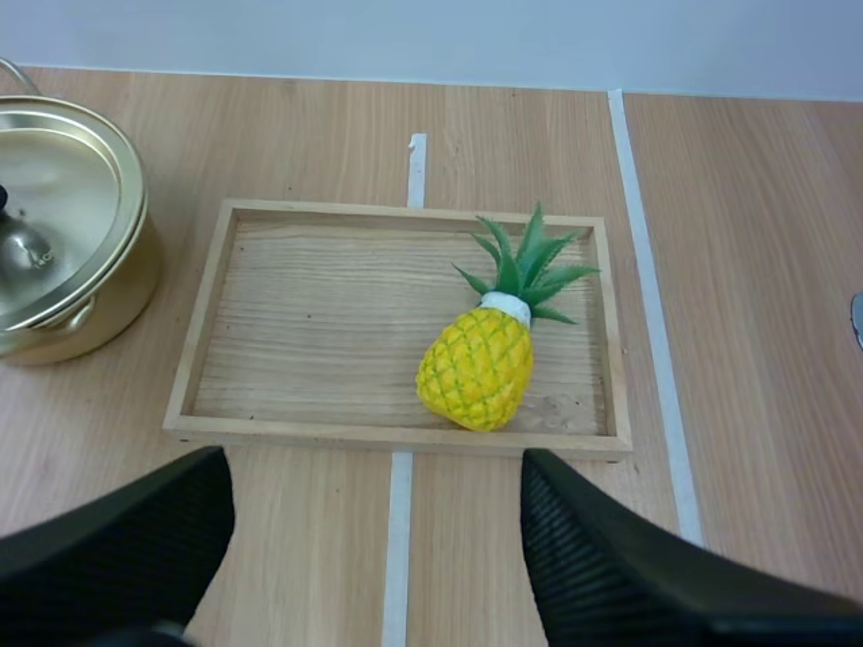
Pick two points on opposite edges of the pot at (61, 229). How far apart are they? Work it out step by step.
Actual span ≈ 15.4 cm
Edges: (80, 107), (80, 356)
Span in the image = 356 − 107 = 249 px
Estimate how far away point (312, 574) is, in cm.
28.2
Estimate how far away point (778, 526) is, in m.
0.30
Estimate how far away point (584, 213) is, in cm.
38.9
